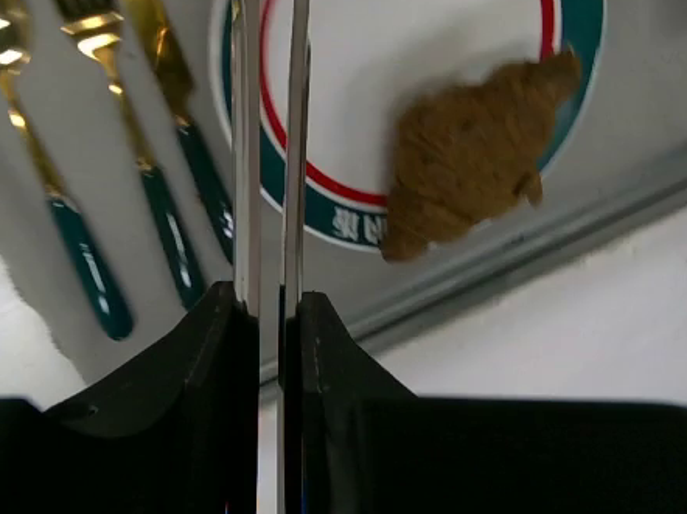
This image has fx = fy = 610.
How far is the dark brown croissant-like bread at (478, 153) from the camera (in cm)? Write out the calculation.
True size ≈ 6.5 cm
Edges: (447, 85), (504, 211)
Size in pixels = √((504 − 447)² + (211 − 85)²) = 138 px
Depth = focal length × true size / size in pixels = 610 × 6.5 / 138 = 28.7 cm
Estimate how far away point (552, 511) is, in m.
0.030
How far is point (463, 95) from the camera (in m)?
0.277
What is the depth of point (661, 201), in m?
0.395
